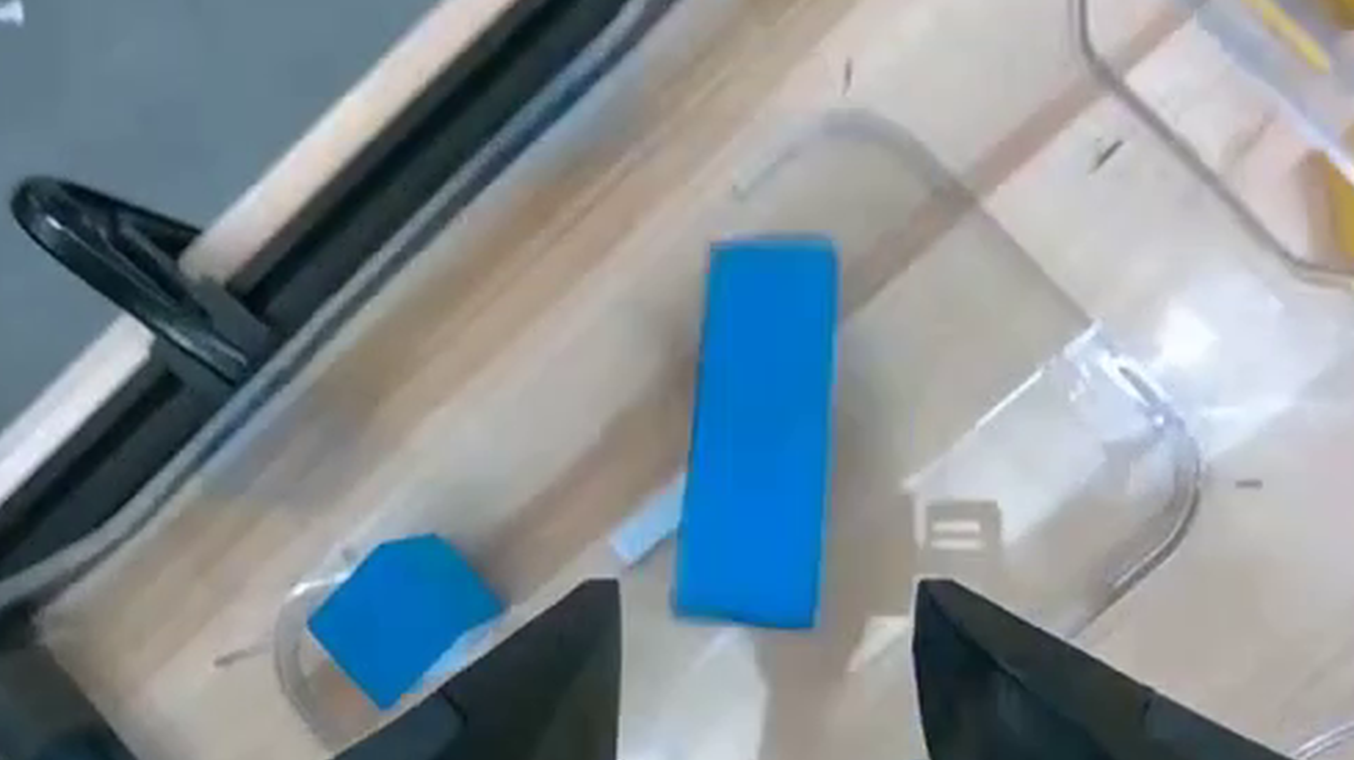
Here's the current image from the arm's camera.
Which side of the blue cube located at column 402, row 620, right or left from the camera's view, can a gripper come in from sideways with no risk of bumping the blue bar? left
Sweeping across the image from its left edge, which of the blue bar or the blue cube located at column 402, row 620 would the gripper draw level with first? the blue cube
